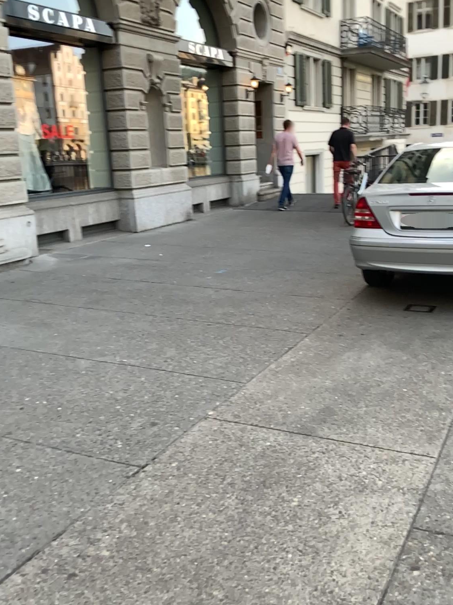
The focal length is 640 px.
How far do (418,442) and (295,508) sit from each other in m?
0.82

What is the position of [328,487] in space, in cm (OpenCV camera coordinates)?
(44, 79, 274)

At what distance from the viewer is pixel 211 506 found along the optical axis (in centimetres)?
267

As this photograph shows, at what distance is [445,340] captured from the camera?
4557 millimetres

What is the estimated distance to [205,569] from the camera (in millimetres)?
2291

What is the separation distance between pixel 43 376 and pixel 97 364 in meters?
0.37

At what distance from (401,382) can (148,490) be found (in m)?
1.78

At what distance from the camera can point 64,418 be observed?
358 cm

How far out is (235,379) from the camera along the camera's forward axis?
405 centimetres

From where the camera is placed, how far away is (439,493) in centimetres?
264

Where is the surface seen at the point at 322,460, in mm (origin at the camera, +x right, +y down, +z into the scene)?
(447, 733, 2975)

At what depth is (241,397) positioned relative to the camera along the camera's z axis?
377cm

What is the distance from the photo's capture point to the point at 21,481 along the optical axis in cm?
294

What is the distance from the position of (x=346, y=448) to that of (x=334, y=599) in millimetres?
1037

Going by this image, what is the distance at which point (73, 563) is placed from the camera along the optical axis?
2.37m

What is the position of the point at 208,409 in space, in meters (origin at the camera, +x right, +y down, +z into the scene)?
(-0.10, 0.60, 3.62)
